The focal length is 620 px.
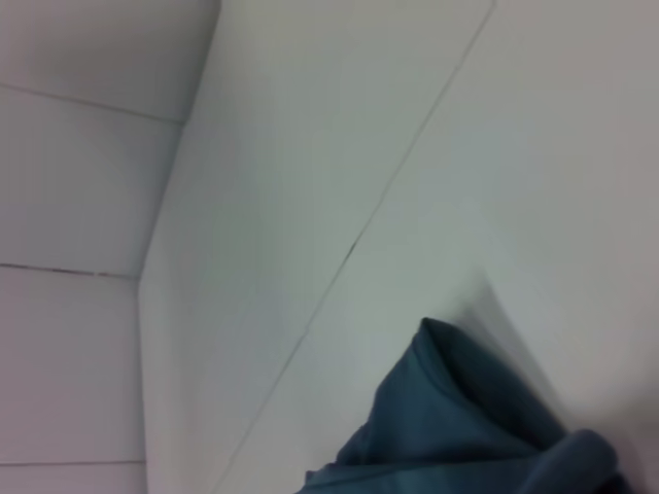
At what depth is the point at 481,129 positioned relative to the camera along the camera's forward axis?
1.098ft

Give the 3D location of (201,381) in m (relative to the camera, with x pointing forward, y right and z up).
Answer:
(0.776, -0.166, -0.163)

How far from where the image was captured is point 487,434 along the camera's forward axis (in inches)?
10.53

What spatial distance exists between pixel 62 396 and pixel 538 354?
0.97 metres

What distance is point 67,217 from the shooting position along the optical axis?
1106mm

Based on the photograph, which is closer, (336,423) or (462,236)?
(462,236)

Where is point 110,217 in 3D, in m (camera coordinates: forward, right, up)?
(1.124, -0.402, 0.058)

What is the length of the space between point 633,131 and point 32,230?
1079 mm

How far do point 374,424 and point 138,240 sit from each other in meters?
0.94

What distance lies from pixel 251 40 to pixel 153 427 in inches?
24.31

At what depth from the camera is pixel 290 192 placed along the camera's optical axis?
57.3 centimetres

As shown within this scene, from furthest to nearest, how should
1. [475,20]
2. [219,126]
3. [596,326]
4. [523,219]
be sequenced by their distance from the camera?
[219,126] > [475,20] > [523,219] > [596,326]

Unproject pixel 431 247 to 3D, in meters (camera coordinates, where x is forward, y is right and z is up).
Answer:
(0.363, 0.056, 0.001)

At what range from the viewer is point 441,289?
350mm

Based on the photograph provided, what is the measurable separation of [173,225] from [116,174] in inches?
5.57

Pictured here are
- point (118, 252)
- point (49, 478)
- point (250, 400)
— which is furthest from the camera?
point (118, 252)

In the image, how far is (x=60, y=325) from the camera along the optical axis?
1.13 meters

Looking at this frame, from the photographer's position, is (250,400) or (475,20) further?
(250,400)

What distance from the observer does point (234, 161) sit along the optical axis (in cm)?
74.5

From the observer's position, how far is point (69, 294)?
1.18 metres

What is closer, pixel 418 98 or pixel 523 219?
pixel 523 219

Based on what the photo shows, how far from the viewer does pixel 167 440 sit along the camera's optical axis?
90.3 cm

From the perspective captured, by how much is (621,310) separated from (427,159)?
0.16 metres
